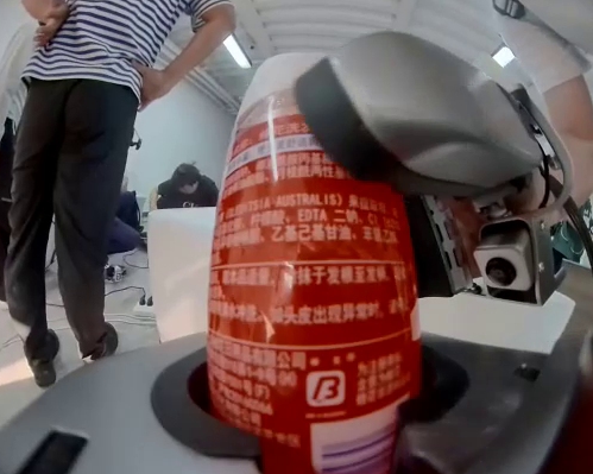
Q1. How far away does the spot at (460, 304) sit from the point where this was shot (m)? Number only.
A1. 0.269

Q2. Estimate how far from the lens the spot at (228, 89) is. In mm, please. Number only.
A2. 3083

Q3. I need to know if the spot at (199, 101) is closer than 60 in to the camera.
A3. no

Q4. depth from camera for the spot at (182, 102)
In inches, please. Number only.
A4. 100.5

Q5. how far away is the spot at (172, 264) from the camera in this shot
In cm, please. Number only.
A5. 36.4

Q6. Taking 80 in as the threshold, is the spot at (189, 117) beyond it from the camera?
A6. yes

